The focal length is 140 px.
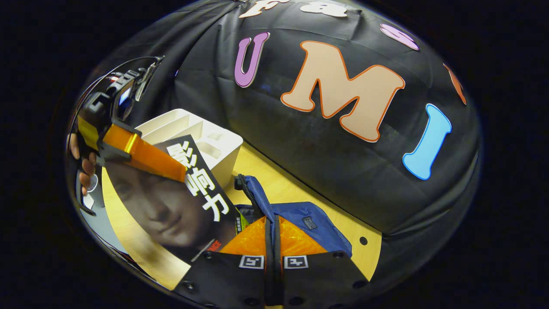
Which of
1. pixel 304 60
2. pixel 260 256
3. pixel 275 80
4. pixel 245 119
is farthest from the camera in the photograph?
pixel 245 119

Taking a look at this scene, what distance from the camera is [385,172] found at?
1.226ft

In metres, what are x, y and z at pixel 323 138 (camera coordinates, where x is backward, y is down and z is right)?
(-0.476, -0.066, 0.174)

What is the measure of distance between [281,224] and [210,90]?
2.573ft

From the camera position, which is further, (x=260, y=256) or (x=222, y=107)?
(x=222, y=107)

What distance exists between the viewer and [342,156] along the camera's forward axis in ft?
1.51

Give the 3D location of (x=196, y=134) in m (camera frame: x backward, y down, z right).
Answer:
(-0.448, -0.082, -0.285)

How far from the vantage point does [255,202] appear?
0.16 metres

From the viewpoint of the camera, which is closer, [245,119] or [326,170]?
[326,170]

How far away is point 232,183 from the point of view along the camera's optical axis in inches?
19.42

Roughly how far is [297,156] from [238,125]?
0.36 m

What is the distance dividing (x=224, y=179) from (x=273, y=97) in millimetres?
387

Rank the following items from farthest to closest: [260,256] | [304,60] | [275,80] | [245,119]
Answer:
[245,119]
[275,80]
[304,60]
[260,256]

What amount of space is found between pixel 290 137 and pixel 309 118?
128 millimetres

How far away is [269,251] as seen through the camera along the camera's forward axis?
0.07 metres

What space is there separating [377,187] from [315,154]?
0.29 metres

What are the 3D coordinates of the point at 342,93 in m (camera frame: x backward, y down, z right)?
(-0.356, -0.216, 0.209)

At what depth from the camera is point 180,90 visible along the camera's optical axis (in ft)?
2.16

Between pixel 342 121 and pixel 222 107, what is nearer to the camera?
pixel 342 121

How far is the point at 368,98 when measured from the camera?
31.4 cm

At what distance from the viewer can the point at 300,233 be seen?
10.1cm

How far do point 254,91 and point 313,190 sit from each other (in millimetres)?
580

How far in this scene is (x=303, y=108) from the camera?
0.46 metres
